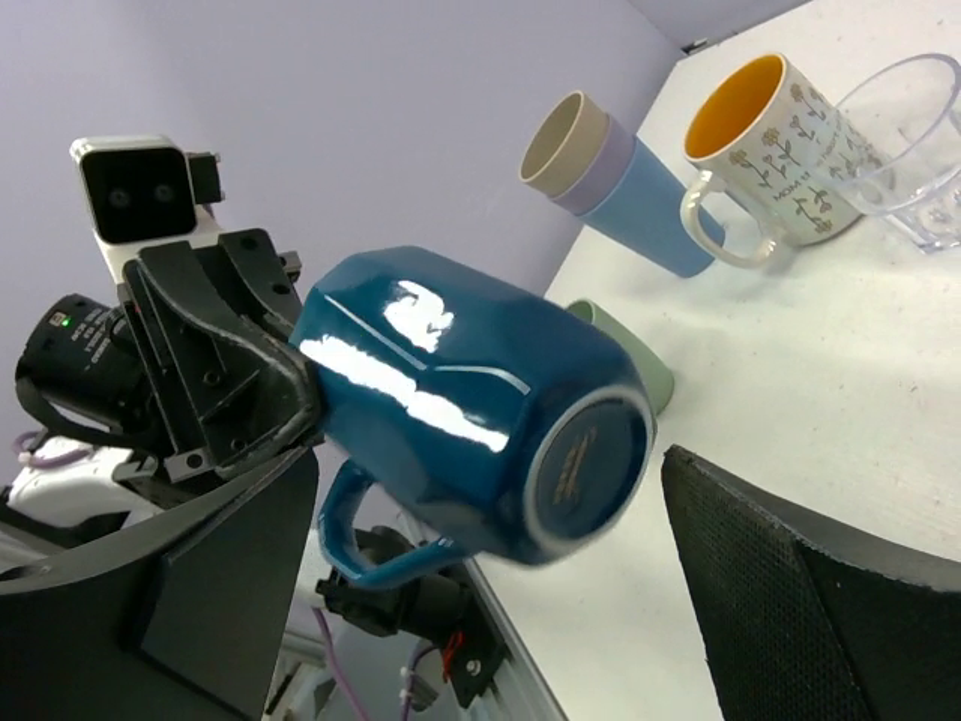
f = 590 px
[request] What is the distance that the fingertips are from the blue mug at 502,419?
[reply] about 1.4 centimeters
